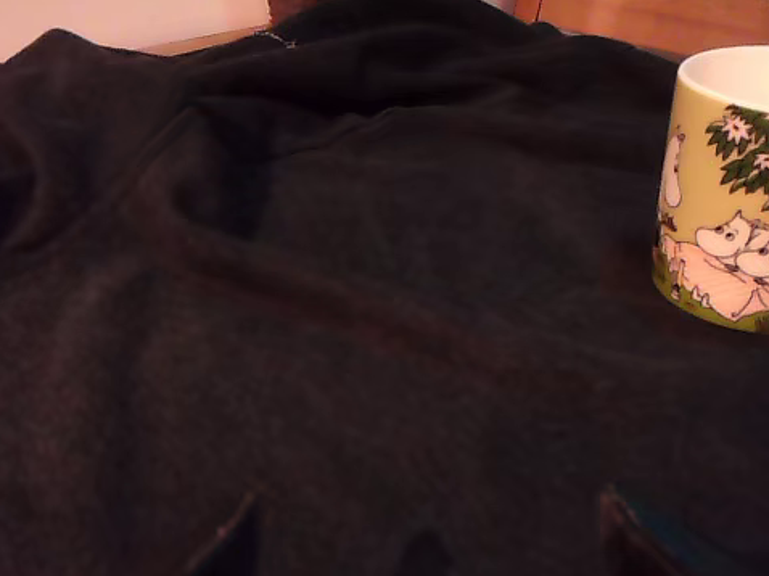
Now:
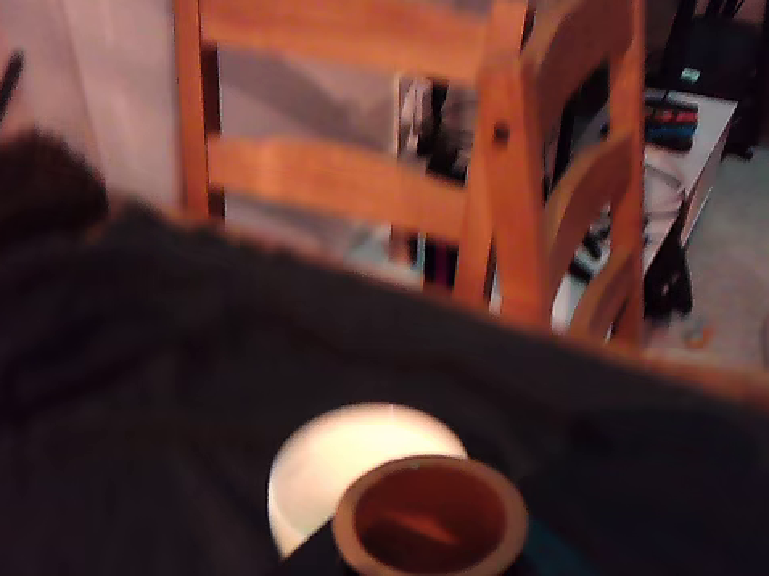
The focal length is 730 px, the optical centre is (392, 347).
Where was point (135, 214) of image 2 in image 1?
hidden
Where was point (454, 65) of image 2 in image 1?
out of view
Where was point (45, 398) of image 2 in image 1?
[384, 96]
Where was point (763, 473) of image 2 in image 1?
out of view
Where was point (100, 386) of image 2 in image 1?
[435, 97]
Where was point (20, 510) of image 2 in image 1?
[358, 149]
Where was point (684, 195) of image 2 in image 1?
out of view
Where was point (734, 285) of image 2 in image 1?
out of view
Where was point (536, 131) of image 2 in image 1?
out of view
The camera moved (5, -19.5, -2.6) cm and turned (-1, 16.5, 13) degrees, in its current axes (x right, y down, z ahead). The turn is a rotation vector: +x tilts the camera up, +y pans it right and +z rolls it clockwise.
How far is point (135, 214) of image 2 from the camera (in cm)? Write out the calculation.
Match in image 1: hidden, so can't triangulate
Depth: about 72.4 cm
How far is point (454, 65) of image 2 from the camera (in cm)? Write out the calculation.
Match in image 1: out of view, so can't triangulate
Depth: about 72.3 cm
